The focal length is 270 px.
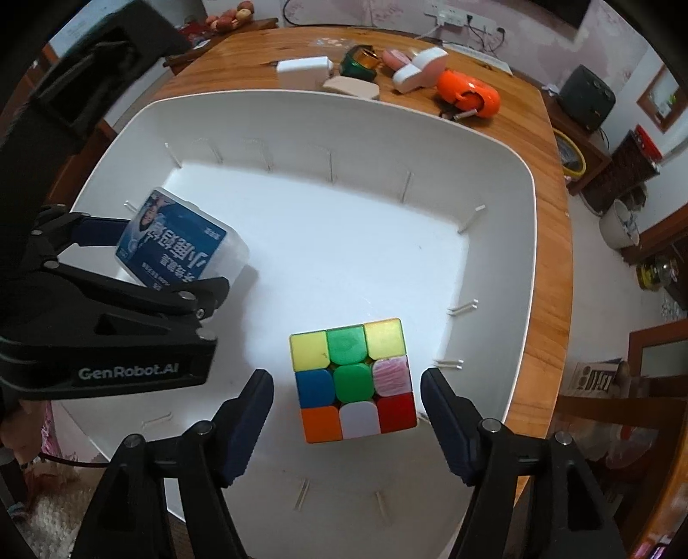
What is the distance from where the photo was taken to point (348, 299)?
180mm

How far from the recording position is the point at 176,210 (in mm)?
126

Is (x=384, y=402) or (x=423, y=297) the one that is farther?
(x=423, y=297)

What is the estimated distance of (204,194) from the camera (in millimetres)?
201

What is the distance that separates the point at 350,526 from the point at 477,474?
0.503ft

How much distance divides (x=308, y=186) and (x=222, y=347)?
0.463 feet

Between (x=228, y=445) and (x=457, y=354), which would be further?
(x=457, y=354)

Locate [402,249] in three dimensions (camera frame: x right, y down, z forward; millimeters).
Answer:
(39, -39, 187)

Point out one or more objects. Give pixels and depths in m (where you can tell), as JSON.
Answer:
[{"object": "bin", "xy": [494, 150], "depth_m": 0.119}, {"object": "gold band", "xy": [364, 61]}]

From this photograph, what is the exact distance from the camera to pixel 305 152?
18.1 centimetres

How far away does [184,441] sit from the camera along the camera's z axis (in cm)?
6.2

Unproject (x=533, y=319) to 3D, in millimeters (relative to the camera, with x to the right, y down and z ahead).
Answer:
(151, 13, 178)

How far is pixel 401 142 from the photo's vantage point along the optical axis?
145 millimetres

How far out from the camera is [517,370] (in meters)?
0.09

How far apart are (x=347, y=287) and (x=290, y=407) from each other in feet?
0.30

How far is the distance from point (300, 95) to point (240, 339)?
0.17m

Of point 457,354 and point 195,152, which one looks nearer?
point 457,354

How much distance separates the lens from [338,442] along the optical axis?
0.524 feet
